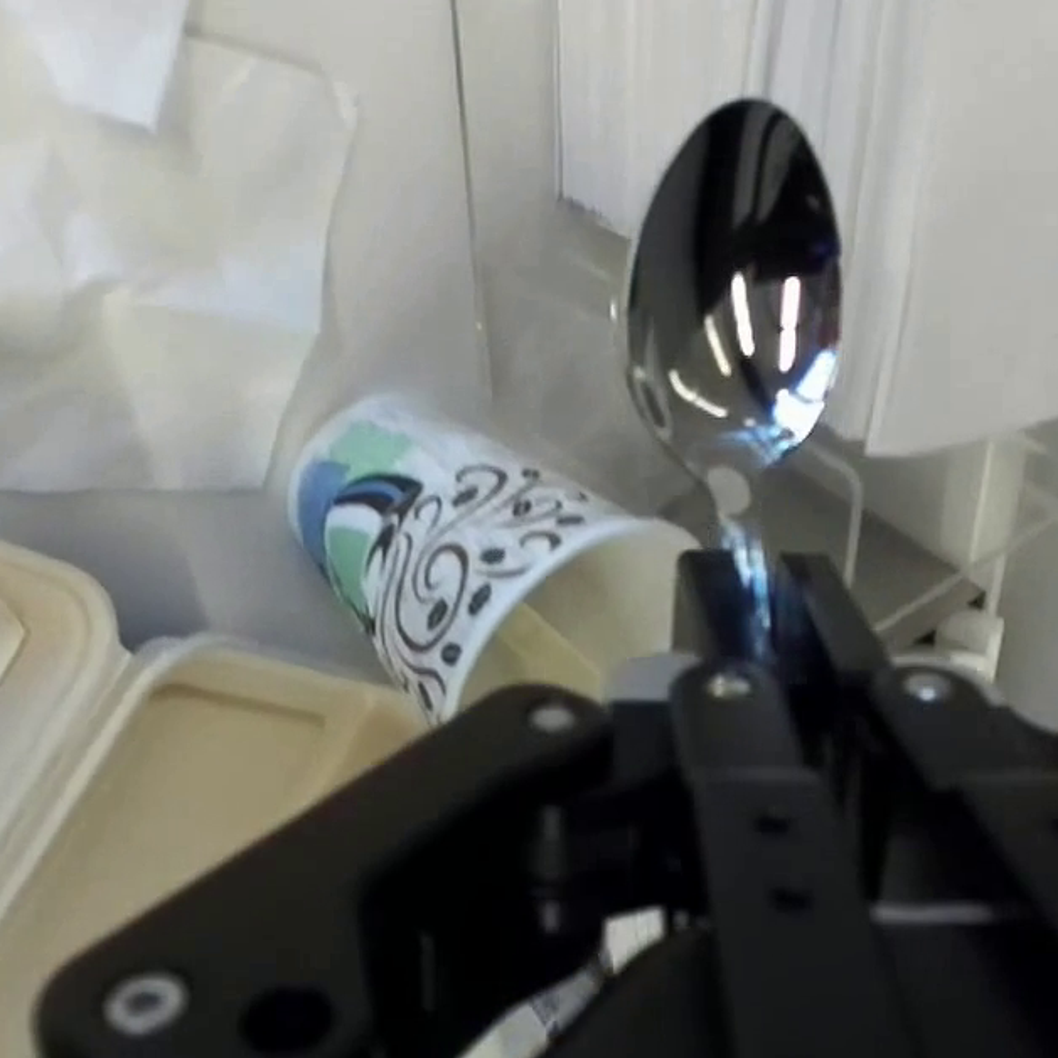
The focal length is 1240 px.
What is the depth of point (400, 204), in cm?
35.0
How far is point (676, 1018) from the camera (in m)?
0.08
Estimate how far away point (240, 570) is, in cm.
38.0
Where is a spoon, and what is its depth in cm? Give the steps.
Position in the image: (733, 275)
Edges: (627, 378), (834, 378)
Size in pixels = 834 - 627 = 207 px
Physical size ≈ 3.1 cm
Depth = focal length × physical size / size in pixels = 1240 × 3.1 / 207 = 18.6 cm
